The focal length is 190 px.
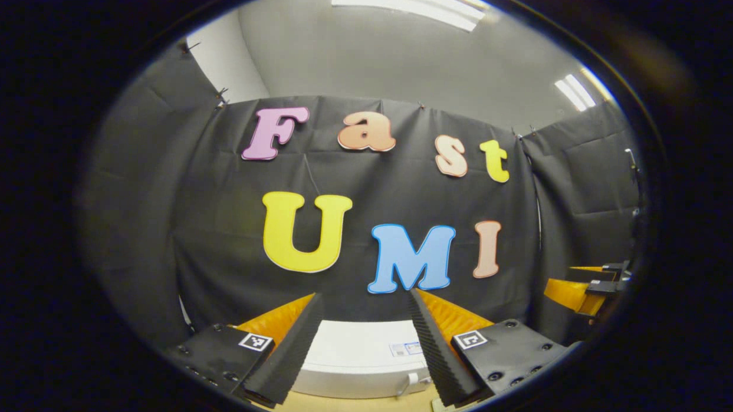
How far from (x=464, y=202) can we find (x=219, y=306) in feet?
4.066

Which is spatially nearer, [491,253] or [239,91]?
[491,253]

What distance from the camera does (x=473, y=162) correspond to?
0.874 m

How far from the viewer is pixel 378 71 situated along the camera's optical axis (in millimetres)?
1614

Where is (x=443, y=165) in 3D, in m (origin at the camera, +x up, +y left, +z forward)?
(0.221, -0.366, 0.829)

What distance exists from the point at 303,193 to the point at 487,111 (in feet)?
8.297

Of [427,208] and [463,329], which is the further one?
[427,208]

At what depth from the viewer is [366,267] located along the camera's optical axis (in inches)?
27.10

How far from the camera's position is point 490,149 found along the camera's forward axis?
3.022 ft

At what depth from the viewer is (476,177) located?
0.852 meters

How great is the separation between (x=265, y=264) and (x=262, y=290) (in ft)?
0.398

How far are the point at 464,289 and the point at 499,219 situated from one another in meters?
0.445

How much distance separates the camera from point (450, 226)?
0.770 meters

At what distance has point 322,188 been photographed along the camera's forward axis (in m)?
0.724

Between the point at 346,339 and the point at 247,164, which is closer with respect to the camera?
the point at 346,339

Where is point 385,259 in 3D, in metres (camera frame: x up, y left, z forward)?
(-0.237, -0.076, 0.705)

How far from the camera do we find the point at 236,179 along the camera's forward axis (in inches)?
25.72

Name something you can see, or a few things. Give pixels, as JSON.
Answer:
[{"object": "wooden table", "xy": [352, 408]}]
